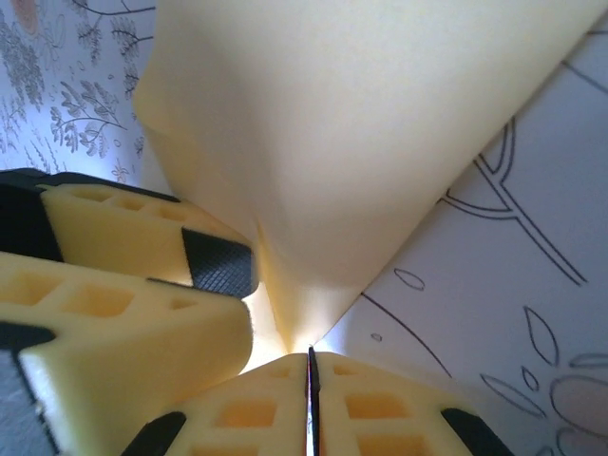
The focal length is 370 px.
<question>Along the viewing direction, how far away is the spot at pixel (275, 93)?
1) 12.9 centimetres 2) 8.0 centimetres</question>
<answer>2) 8.0 centimetres</answer>
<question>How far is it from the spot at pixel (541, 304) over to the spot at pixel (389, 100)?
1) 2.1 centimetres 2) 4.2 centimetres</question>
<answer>2) 4.2 centimetres</answer>
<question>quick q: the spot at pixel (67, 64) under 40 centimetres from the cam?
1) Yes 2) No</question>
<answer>1) Yes</answer>
